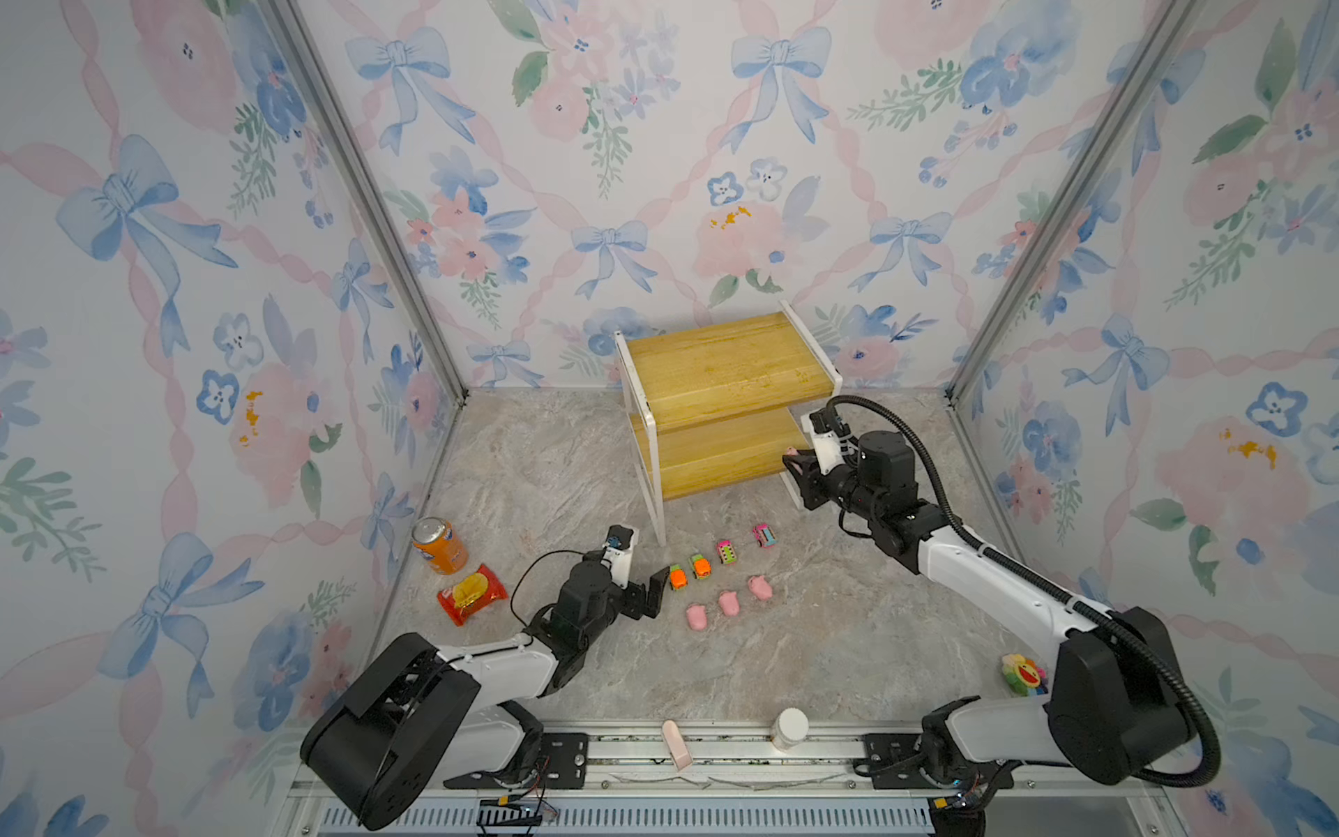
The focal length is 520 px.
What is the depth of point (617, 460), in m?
1.102
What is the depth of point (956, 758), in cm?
64.9
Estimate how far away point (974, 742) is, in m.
0.616
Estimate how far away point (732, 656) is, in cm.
85.3
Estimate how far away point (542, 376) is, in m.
1.236
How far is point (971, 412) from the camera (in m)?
1.212
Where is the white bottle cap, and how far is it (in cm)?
(791, 727), 71.6 cm
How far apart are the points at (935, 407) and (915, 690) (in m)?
0.645
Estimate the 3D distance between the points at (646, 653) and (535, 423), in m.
0.569
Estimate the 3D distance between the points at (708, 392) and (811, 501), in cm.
21.9
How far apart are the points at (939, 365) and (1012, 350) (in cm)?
16.2
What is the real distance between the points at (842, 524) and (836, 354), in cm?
54.0
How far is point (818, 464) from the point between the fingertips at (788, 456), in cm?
10.6
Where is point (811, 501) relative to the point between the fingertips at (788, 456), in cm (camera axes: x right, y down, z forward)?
1.5, 6.4, -8.8
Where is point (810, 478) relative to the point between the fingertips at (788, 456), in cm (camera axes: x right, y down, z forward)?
0.8, 2.9, -10.9
